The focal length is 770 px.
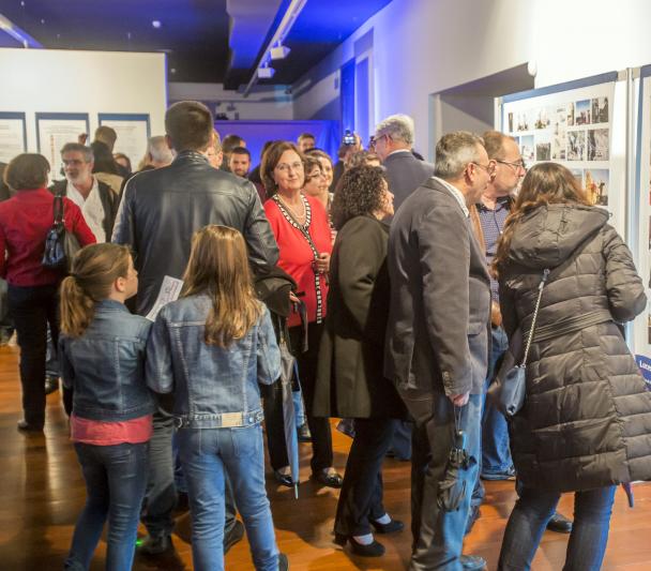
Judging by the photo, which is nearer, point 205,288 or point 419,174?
point 205,288

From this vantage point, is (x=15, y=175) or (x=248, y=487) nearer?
(x=248, y=487)

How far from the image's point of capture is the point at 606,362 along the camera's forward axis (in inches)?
91.6

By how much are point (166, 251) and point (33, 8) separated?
8855 millimetres

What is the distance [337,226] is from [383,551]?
4.05 ft

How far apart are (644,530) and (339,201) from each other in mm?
1801

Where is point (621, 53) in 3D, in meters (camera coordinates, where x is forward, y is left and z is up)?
(4.04, -1.54, 1.21)

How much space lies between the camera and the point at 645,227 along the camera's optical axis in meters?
3.54

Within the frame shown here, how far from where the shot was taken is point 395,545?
9.78ft

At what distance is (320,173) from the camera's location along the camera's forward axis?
4203 millimetres

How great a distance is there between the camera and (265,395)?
98.9 inches

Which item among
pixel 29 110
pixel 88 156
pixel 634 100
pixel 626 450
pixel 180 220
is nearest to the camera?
pixel 626 450

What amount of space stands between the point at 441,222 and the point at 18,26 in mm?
10964

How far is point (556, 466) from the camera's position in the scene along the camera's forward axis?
2332mm

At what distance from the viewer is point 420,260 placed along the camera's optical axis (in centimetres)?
237

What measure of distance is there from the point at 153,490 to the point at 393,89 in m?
6.49

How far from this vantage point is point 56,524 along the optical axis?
10.7ft

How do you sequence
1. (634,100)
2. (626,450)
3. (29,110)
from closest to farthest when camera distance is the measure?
1. (626,450)
2. (634,100)
3. (29,110)

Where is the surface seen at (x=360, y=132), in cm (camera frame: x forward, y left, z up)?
(1030, -46, 204)

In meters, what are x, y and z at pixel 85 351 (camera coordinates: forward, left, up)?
(2.34, 0.73, -0.20)

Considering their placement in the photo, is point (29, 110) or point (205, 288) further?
point (29, 110)

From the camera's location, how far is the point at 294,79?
52.9 ft

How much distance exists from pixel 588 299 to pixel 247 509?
1.22m
